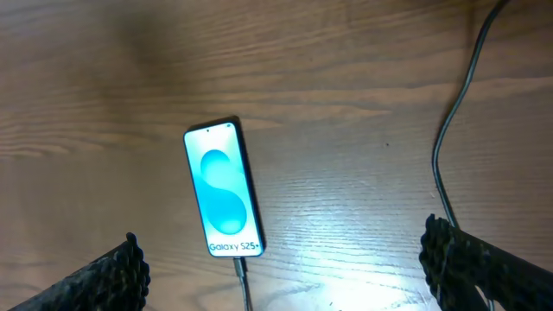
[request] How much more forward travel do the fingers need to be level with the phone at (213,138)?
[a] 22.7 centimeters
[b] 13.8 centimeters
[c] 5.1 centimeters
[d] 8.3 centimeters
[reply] a
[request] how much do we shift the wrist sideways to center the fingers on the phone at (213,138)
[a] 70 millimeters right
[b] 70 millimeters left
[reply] b
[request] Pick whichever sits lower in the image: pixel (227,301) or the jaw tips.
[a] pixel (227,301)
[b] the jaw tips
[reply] a
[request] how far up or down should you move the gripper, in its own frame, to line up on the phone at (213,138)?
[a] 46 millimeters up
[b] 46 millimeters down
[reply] b
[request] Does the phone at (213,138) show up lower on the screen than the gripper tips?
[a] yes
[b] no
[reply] b
